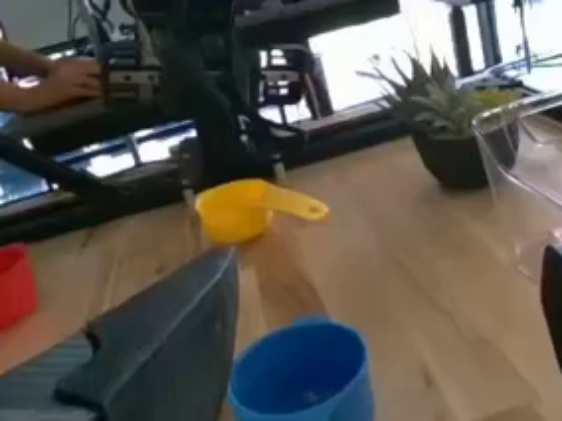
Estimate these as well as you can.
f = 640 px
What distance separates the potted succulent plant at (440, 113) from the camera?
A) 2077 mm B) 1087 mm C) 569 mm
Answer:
C)
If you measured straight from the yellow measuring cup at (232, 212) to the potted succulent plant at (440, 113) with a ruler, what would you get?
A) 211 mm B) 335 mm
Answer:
A)
